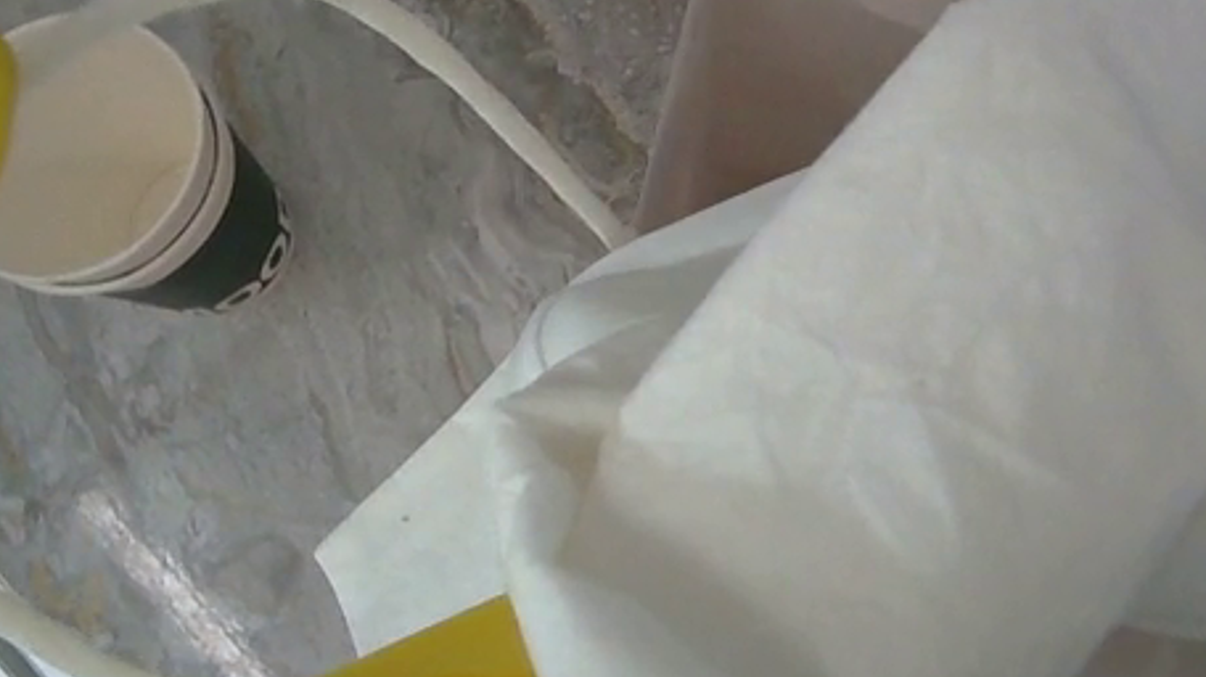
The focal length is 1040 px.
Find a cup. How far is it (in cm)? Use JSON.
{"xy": [130, 194], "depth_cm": 35.5}
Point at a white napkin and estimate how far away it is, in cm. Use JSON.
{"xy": [1088, 353], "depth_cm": 5.5}
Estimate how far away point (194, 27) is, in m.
0.47
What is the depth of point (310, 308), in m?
0.43
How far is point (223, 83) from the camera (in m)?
0.46
